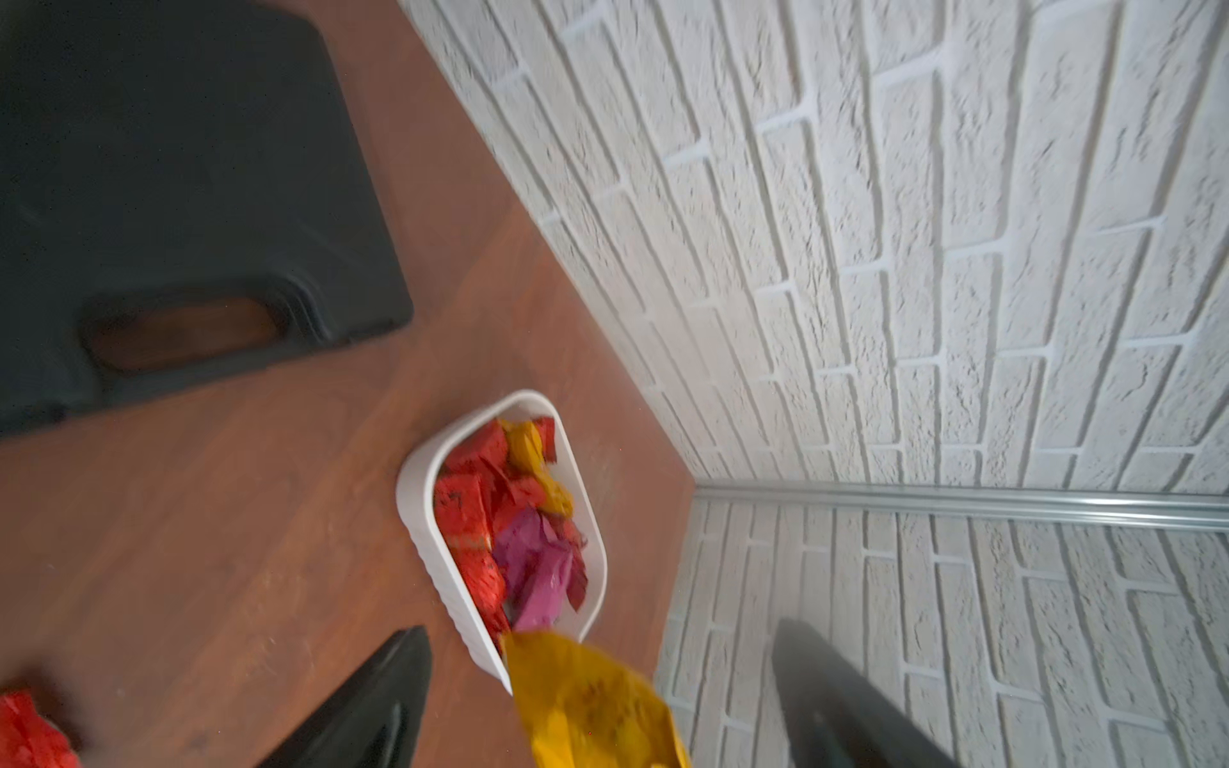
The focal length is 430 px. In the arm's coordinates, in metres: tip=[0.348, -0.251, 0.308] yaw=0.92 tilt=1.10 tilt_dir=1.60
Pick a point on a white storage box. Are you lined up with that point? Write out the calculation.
White storage box: pixel (527, 404)
Going straight down, the gripper lands at: (189, 523)
Gap right in the image ≈ 0.225 m
Gap up in the image ≈ 0.084 m
Image right, in the arm's axes = (cos(yaw), sin(yaw)) = (cos(0.92), sin(0.92)) = (0.606, 0.796)
Image up, in the arm's axes = (-sin(yaw), cos(yaw)) = (-0.796, 0.606)
Move = gap right · image right + gap up · image up = 0.225 · (0.606, 0.796) + 0.084 · (-0.796, 0.606) = (0.069, 0.230) m
Target = tip + move = (0.348, -0.251) + (0.069, 0.230) = (0.417, -0.021) m
Distance to move = √(0.069² + 0.230²) = 0.240 m
Lined up (within 0.02 m)? 0.240 ≥ 0.02, so no
